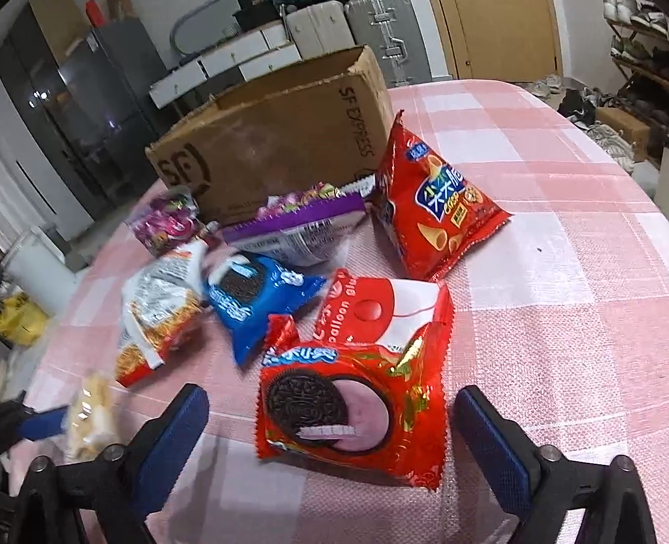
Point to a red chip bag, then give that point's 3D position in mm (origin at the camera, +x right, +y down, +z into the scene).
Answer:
[436,207], at (59, -38, 170)

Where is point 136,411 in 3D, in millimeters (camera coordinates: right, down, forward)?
(-152, 102, 180)

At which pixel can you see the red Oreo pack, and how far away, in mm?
(351, 402), 102 mm

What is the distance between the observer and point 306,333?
183 mm

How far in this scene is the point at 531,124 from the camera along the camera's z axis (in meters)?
0.296

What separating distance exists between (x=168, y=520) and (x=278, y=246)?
7.42 inches

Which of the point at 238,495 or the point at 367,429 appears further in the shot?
the point at 238,495

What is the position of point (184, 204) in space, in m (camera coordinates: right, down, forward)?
(-0.148, -0.070, 0.275)

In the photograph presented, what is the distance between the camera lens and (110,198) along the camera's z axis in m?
2.597

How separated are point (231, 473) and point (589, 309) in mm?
222

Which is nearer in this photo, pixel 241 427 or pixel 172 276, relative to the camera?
pixel 241 427

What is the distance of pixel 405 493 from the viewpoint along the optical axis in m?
0.106

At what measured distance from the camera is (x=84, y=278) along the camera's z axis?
41.8cm

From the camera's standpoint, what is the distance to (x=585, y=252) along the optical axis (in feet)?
0.514

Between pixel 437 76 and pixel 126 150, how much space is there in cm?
279.1

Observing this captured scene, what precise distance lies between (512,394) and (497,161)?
0.225 metres

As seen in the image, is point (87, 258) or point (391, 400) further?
point (87, 258)

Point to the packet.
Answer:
[88,420]

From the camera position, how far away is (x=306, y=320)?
0.190 meters

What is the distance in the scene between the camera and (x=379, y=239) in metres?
0.225
